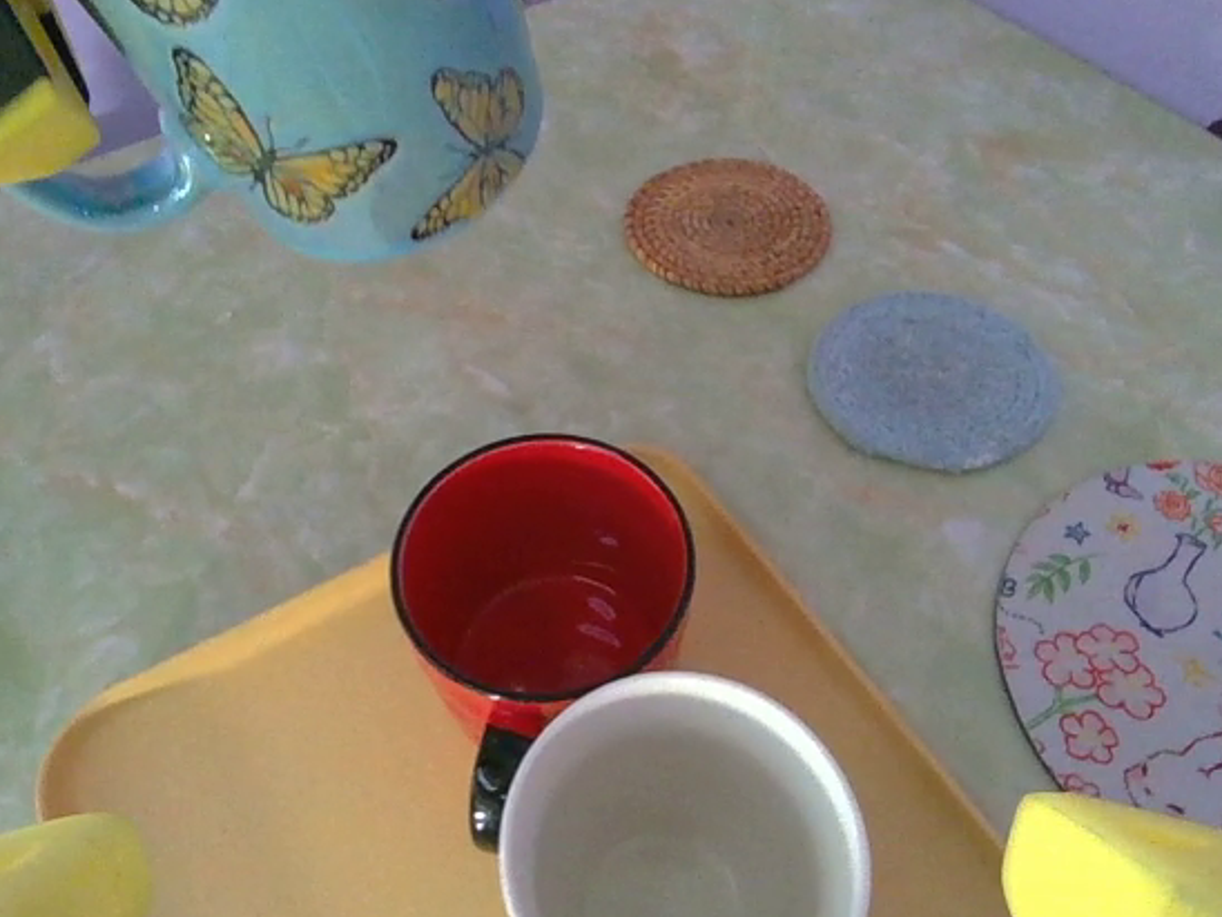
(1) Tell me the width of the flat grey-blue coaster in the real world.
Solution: 10.8 centimetres
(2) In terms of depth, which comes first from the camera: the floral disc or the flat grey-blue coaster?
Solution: the floral disc
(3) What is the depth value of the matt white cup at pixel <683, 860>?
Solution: 27.7 centimetres
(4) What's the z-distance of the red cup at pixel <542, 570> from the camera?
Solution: 32.7 centimetres
